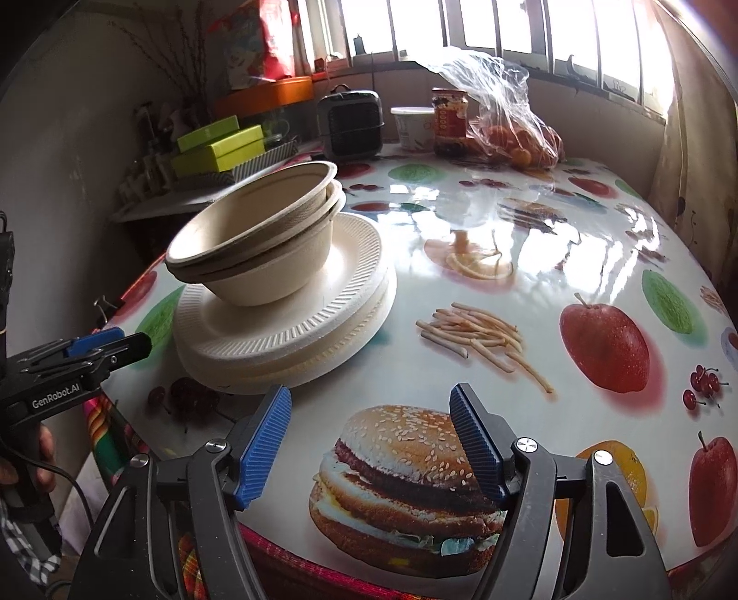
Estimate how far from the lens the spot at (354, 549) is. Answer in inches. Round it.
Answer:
4 inches
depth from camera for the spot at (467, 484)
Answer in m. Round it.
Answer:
0.11 metres
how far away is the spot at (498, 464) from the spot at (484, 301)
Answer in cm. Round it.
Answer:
14 centimetres
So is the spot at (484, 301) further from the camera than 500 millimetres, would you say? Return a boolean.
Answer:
false
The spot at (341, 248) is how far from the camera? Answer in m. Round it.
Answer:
0.22 metres
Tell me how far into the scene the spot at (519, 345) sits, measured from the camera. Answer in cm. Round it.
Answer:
16 centimetres
